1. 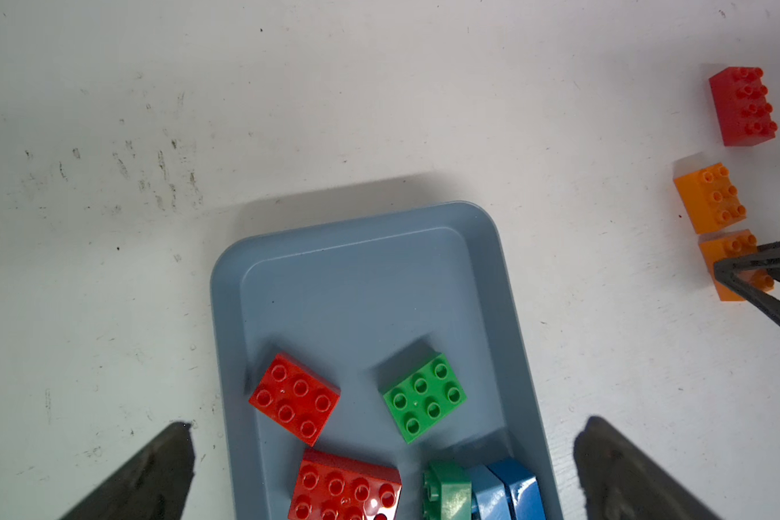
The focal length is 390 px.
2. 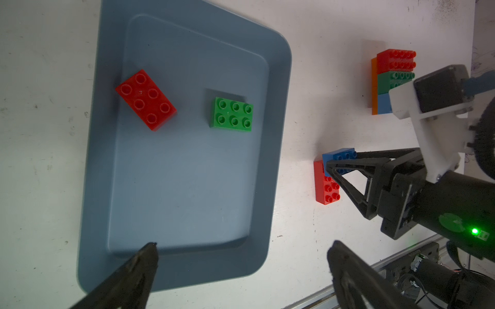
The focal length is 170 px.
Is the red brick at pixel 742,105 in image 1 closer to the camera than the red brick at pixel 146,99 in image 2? no
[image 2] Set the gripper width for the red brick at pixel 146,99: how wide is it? about 1.2 in
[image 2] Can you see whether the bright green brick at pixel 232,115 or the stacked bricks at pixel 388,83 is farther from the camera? the stacked bricks
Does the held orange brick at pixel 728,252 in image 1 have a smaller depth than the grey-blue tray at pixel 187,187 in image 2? no
